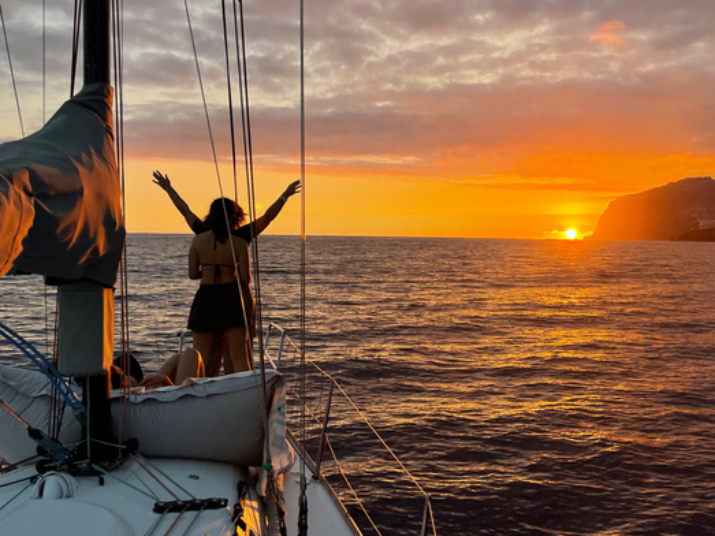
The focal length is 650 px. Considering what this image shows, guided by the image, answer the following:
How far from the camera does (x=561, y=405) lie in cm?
1393

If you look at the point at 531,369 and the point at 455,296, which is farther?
the point at 455,296

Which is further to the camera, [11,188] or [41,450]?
[41,450]

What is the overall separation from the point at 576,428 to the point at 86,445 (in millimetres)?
9784

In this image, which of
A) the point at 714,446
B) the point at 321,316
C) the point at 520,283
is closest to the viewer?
the point at 714,446

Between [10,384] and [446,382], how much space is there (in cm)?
1222

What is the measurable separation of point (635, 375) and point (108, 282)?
16392 mm

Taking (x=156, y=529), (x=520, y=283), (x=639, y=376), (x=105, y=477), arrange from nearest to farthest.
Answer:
1. (x=156, y=529)
2. (x=105, y=477)
3. (x=639, y=376)
4. (x=520, y=283)

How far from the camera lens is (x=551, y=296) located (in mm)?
43673

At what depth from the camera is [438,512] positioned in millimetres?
8433

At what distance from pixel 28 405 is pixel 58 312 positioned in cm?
85

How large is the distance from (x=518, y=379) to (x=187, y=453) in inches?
512

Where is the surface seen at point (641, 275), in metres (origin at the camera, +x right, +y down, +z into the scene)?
(30.29, 0.84, 66.77)

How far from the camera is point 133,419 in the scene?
474cm

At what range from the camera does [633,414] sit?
515 inches

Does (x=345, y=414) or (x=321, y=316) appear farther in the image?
(x=321, y=316)

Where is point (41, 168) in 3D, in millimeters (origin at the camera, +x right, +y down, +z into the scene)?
(-1361, -432, 2951)

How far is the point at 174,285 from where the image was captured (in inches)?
1841

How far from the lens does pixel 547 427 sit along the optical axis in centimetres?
1218

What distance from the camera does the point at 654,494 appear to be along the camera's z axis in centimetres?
895

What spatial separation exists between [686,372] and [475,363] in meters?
5.92

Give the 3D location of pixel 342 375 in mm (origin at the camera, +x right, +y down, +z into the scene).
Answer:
(-344, 2698, 16526)

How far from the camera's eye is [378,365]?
1782cm
